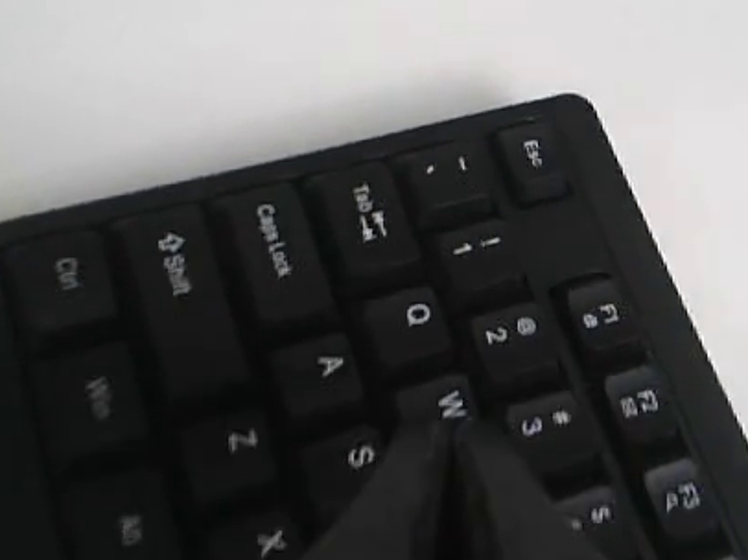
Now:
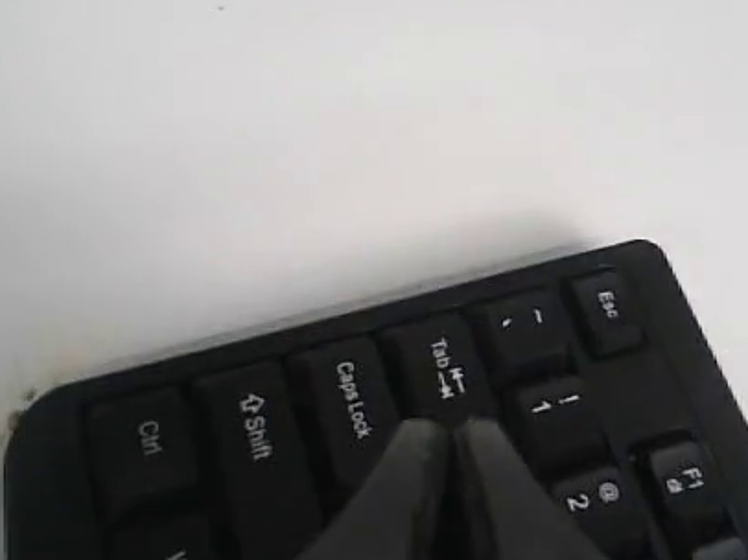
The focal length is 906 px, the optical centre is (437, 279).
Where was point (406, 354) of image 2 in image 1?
[328, 199]
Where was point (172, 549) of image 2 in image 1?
[92, 376]
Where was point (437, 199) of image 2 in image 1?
[369, 62]
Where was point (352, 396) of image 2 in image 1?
[273, 237]
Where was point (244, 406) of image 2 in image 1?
[162, 245]
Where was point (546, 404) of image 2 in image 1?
[467, 246]
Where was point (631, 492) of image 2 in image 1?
[547, 325]
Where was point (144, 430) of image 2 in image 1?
[62, 266]
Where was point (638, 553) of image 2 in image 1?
[551, 379]
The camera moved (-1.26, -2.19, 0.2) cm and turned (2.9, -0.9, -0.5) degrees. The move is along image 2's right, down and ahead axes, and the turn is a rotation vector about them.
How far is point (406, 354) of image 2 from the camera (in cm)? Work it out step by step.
Match in image 1: (328, 199)
Lens distortion: small
Corrected for the turn = (328, 199) rotated by (-2.9, 0.9, 0.5) degrees = (343, 244)
Shift in y = 244 - 354 = -110 px
Pixels from centre = 244 - 279 = -35 px
Depth = (focal length × move down - pixels from centre × move ahead) / shift = (906 × (-2.19) - (-35) × 0.2) / (-110) = (-1984.14 - (-7)) / (-110) = -1977.14 / (-110) = 18.0 cm
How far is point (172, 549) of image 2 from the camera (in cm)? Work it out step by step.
Match in image 1: (92, 376)
Lens distortion: small
Corrected for the turn = (92, 376) rotated by (-2.9, 0.9, 0.5) degrees = (105, 419)
Shift in y = 419 - 549 = -130 px
Pixels from centre = 419 - 279 = 140 px
Depth = (focal length × move down - pixels from centre × move ahead) / shift = (906 × (-2.19) - 140 × 0.2) / (-130) = (-1984.14 - 28) / (-130) = -2012.14 / (-130) = 15.5 cm
